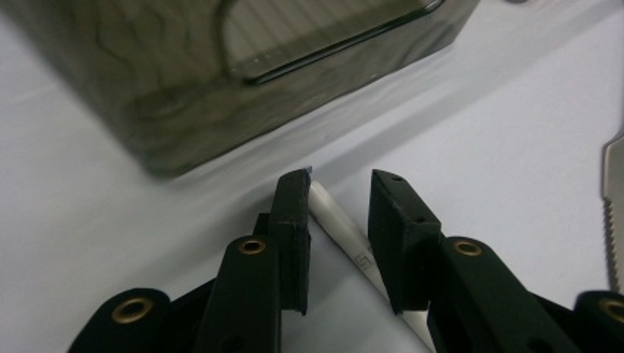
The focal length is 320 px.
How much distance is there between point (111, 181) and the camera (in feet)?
0.380

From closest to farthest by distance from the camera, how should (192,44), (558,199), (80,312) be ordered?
1. (192,44)
2. (80,312)
3. (558,199)

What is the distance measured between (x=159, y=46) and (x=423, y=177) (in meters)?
0.100

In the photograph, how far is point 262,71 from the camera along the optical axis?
92 mm

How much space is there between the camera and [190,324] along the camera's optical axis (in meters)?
0.063

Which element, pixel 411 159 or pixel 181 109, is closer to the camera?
pixel 181 109

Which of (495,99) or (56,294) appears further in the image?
(495,99)

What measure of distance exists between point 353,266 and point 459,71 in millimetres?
104

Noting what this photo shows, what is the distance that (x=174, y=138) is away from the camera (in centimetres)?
9.6

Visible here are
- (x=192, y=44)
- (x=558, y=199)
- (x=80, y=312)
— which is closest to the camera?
(x=192, y=44)

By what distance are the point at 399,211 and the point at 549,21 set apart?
16.5 cm

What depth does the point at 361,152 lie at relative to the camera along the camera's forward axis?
12.8 centimetres

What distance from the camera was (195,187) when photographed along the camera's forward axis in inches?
4.63

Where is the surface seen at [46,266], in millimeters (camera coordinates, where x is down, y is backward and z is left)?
(30, -104, 87)

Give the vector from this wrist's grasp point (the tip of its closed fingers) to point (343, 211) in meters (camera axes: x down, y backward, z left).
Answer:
(0.005, -0.002, -0.002)

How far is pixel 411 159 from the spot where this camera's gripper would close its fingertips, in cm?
3.7

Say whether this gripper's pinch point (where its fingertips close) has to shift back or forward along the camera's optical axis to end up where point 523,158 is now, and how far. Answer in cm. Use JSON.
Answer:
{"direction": "forward", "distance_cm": 2.0}

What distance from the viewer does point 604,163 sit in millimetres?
135

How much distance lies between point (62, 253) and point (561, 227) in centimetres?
18.1

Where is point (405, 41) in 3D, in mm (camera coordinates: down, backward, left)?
(-53, -125, -37)

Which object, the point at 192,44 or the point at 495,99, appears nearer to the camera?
the point at 192,44

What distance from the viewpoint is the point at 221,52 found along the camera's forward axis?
0.254ft

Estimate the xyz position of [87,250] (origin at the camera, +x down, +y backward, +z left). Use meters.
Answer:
(0.025, -0.106, 0.075)

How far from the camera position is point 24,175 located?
11.4 cm

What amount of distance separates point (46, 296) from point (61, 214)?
27 mm

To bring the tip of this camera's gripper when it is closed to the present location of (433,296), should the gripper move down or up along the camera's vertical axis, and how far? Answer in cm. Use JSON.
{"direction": "down", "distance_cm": 2.0}

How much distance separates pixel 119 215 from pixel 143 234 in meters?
0.011
